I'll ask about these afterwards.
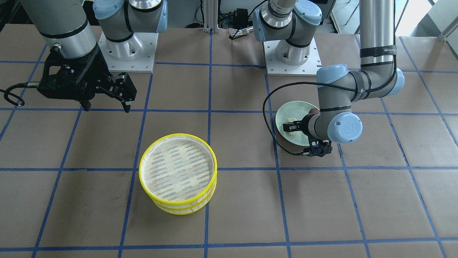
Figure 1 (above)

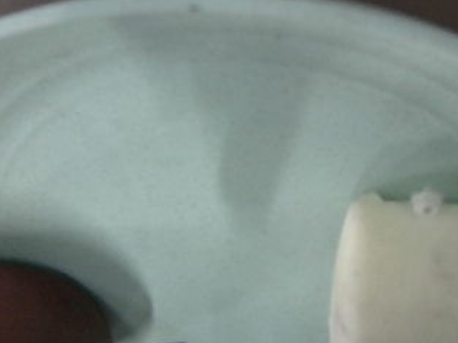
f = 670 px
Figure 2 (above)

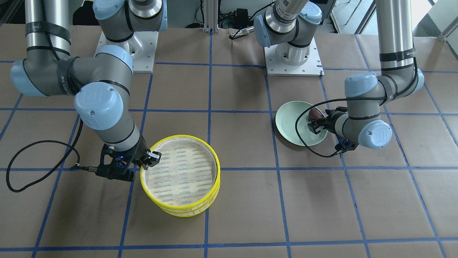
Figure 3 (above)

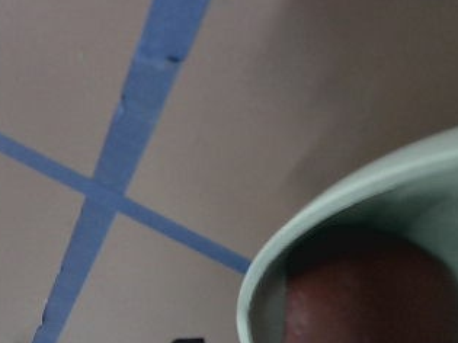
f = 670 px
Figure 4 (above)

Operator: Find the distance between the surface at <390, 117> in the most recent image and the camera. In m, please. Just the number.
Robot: 0.129
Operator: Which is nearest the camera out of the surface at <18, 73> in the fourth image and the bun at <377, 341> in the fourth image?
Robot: bun at <377, 341> in the fourth image
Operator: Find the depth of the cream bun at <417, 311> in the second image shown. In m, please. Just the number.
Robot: 0.136
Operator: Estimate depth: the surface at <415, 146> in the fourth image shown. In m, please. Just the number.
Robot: 0.111
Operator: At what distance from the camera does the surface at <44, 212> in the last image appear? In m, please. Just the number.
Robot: 0.216
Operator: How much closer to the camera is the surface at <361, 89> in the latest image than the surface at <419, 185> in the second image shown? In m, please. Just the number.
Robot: 0.025
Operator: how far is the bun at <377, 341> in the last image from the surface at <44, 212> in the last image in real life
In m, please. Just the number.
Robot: 0.122
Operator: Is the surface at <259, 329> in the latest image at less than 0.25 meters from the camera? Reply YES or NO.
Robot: YES
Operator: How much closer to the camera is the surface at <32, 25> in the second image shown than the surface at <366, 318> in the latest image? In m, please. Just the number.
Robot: 0.027
